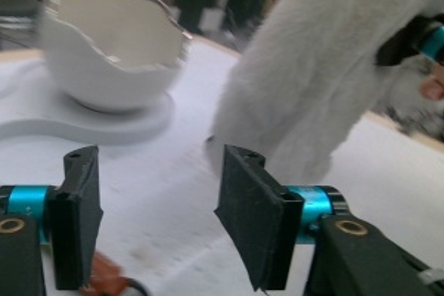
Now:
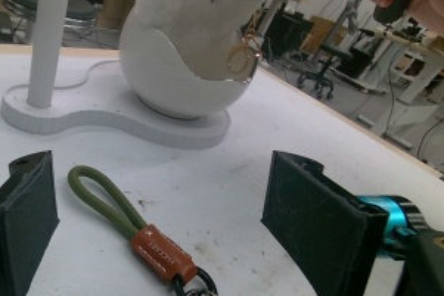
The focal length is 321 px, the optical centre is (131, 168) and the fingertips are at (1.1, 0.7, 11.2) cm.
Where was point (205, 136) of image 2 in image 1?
[145, 128]
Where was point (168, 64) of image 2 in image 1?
[87, 58]
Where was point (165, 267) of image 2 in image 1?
[93, 286]
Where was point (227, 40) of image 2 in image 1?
[153, 22]
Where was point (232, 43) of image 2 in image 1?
[159, 24]
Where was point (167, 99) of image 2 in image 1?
[96, 96]
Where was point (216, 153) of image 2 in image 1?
[161, 145]
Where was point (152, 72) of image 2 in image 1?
[74, 70]
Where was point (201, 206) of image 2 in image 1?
[141, 207]
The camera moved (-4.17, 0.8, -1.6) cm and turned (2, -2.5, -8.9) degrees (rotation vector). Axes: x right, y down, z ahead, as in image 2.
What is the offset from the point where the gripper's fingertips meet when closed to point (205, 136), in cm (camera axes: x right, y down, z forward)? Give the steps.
In image 1: (145, 128)
Lens distortion: small
With the camera's turn undone = (145, 128) rotated by (-2, 2.5, 8.9) degrees = (164, 143)
Shift in x = 164 - 205 = -41 px
Pixels from centre = 164 - 131 = 33 px
Depth = (focal length * move right - pixels from centre * move ahead) / shift = (321 * (-4.17) - 33 * (-1.6)) / (-41) = (-1338.57 - (-52.8)) / (-41) = -1285.77 / (-41) = 31.4 cm
Right of the camera = (x - centre x) * depth / focal length = (205 - 131) * 31.4 / 321 = 7.2 cm
Down from the camera = (y - centre y) * depth / focal length = (136 - 168) * 31.4 / 321 = -3.1 cm
Offset = (right, down, depth) - fingertips = (7.2, -3.1, 31.4) - (1.1, 0.7, 11.2) = (6.1, -3.8, 20.2) cm
Between the fingers? no
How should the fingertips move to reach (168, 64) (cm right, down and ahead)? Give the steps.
In image 1: (87, 58)
Lens distortion: small
With the camera's turn undone = (87, 58) rotated by (-2, 2.5, 8.9) degrees = (118, 66)
Shift in x = 118 - 168 = -50 px
Pixels from centre = 118 - 131 = -13 px
Depth = (focal length * move right - pixels from centre * move ahead) / shift = (321 * (-4.17) - (-13) * (-1.6)) / (-50) = (-1338.57 - 20.8) / (-50) = -1359.37 / (-50) = 27.2 cm
Right of the camera = (x - centre x) * depth / focal length = (168 - 131) * 27.2 / 321 = 3.1 cm
Down from the camera = (y - centre y) * depth / focal length = (64 - 168) * 27.2 / 321 = -8.8 cm
Offset = (right, down, depth) - fingertips = (3.1, -8.8, 27.2) - (1.1, 0.7, 11.2) = (2.0, -9.5, 16.0) cm
Between the fingers? no
